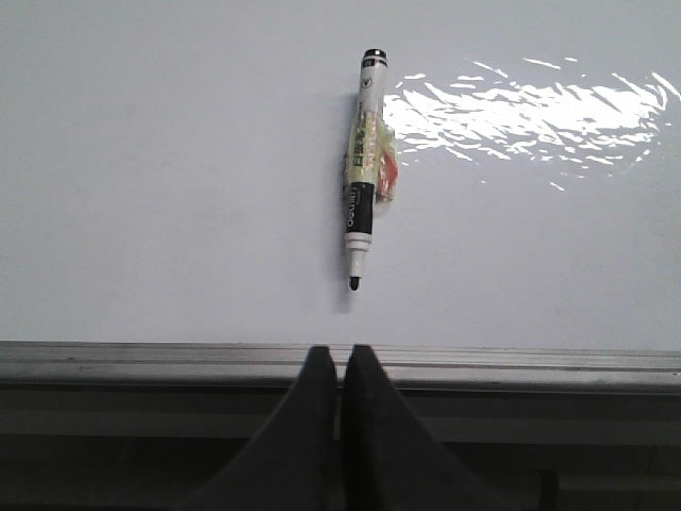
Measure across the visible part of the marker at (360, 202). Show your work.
True size ≈ 13.5 cm
Edge pixels: (354, 290), (371, 49)
Apparent size = √((371 - 354)² + (290 - 49)²) = 242 px
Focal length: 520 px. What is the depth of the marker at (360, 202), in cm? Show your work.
Distance = focal length × true size / apparent size = 520 × 13.5 / 242 = 29.0 cm
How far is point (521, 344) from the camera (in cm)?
28.0
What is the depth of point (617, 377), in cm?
27.2
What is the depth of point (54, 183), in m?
0.301
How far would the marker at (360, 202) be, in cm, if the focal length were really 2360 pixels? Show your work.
Distance = focal length × true size / apparent size = 2360 × 13.5 / 242 = 131.7 cm
